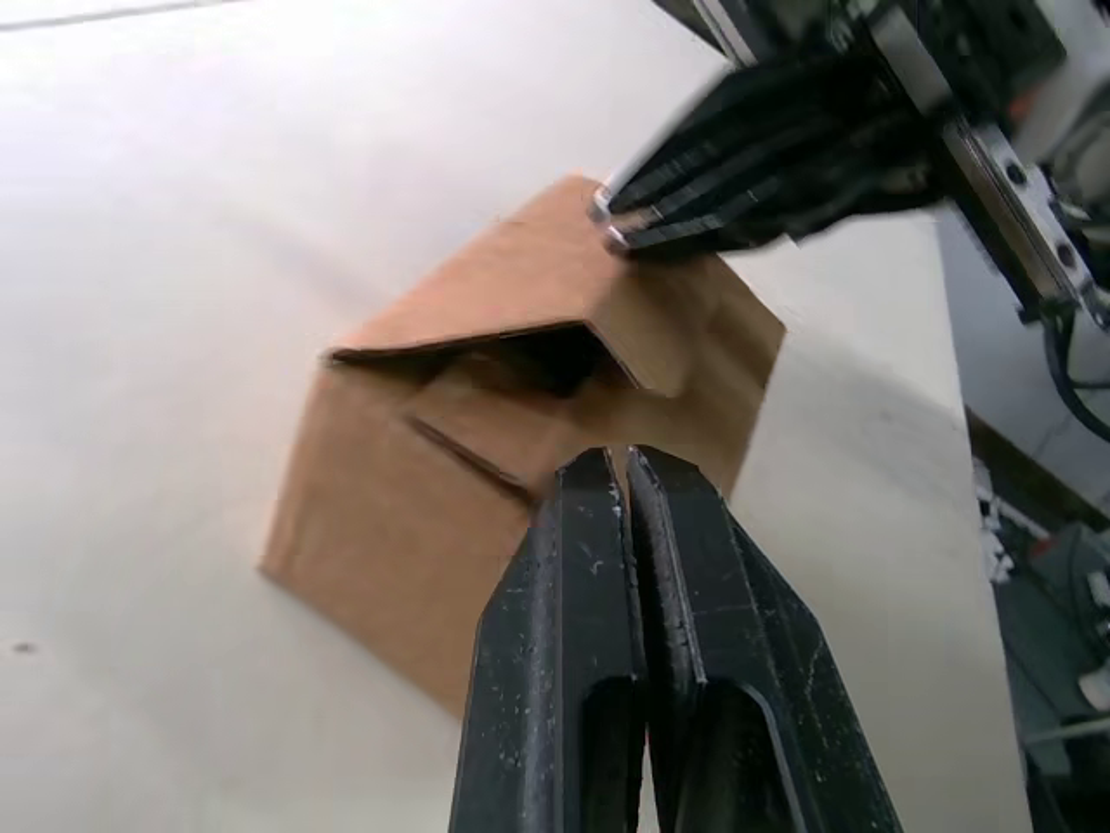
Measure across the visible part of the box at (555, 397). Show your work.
Real size ≈ 11.2 cm
Endpoints: (310, 602), (718, 261)
Size in the image = √((718 − 310)² + (602 − 261)²) = 532 px
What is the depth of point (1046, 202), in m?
0.139
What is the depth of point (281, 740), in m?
0.121
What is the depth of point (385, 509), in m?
0.121
